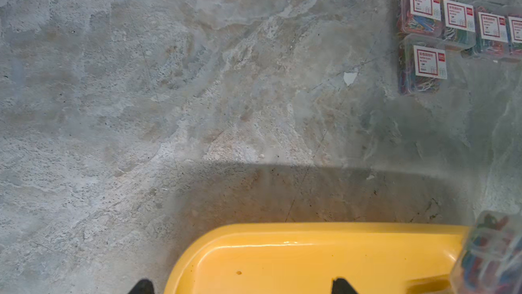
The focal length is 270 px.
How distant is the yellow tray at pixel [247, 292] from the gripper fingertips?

17.6 centimeters.

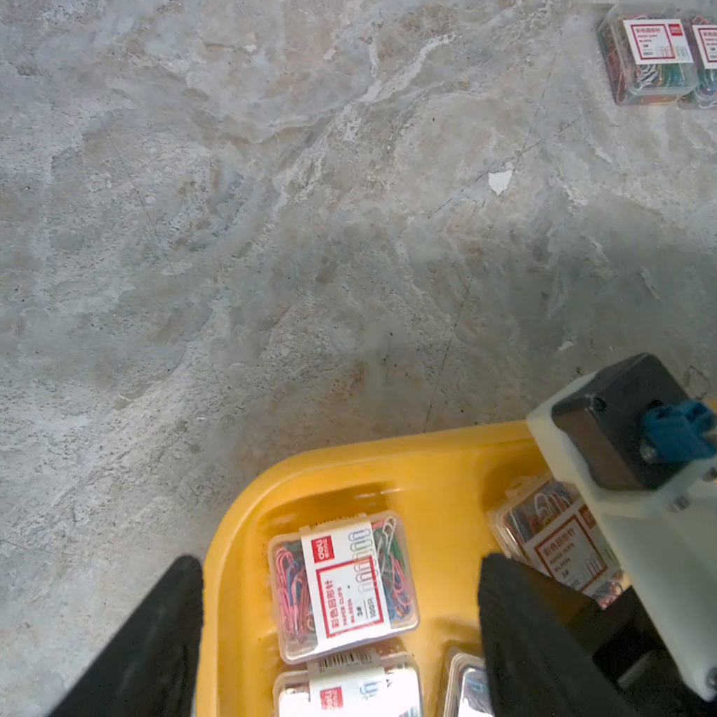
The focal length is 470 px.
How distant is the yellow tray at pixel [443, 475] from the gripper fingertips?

18.4 centimeters.

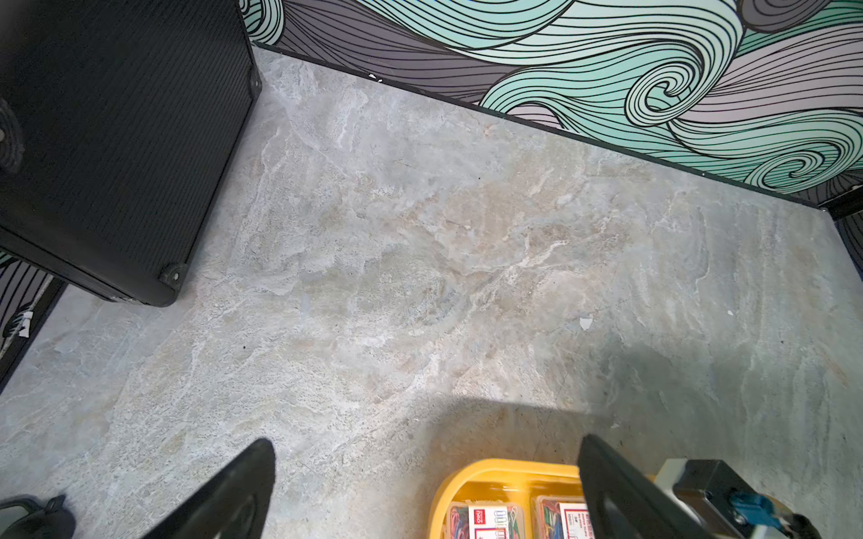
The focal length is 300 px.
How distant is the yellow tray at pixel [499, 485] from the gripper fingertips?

24.8 centimeters.

